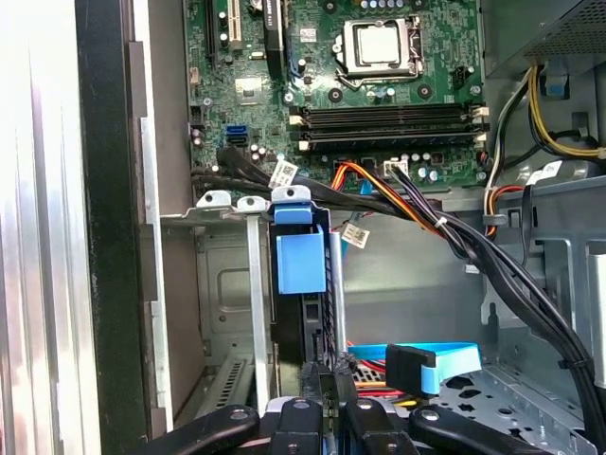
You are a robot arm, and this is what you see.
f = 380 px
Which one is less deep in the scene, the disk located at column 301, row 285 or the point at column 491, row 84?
disk located at column 301, row 285
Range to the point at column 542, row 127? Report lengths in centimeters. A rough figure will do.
28
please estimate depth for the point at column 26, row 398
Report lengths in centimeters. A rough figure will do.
32
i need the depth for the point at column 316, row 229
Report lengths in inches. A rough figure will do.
7
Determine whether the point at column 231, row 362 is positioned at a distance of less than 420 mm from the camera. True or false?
True
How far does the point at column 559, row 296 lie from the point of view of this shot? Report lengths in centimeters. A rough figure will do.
30
